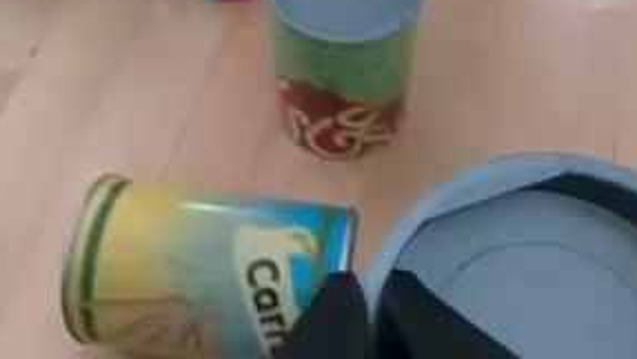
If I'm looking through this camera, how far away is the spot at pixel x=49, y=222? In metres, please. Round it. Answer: Depth: 0.33 metres.
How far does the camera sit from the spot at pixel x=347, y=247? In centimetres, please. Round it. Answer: Around 26 centimetres.
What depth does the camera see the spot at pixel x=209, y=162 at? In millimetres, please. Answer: It's roughly 349 millimetres from the lens.
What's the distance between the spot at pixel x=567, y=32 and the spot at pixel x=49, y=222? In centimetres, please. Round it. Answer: 28 centimetres or so.
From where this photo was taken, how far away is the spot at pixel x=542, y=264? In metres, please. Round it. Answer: 0.12 metres, roughly.
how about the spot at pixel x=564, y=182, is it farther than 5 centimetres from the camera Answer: Yes
